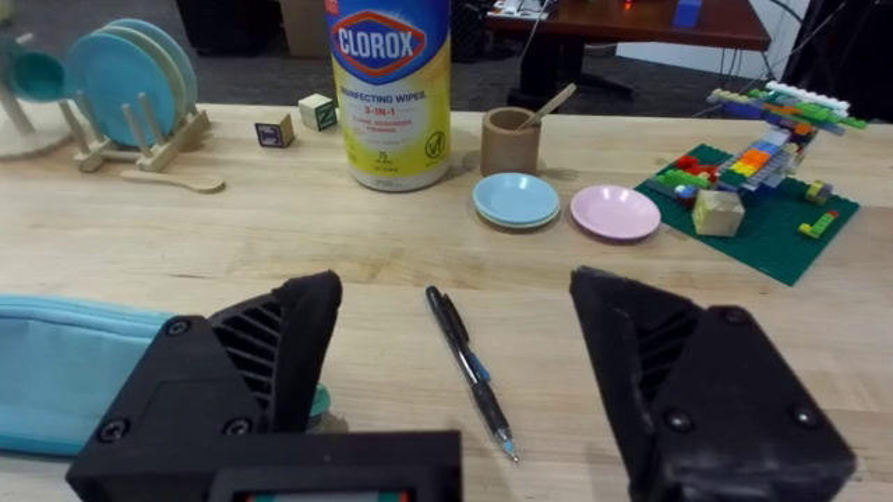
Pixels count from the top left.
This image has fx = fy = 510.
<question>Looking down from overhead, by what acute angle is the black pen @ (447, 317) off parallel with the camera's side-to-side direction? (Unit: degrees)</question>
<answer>Approximately 69 degrees.</answer>
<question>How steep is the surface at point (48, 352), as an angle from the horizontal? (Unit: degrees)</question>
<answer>Approximately 67 degrees.</answer>
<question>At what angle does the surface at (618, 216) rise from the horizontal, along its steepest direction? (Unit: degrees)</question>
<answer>Approximately 4 degrees.</answer>
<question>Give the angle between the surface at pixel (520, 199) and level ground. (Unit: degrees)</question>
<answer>Approximately 4 degrees.</answer>
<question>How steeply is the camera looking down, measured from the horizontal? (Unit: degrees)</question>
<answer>Approximately 41 degrees.</answer>
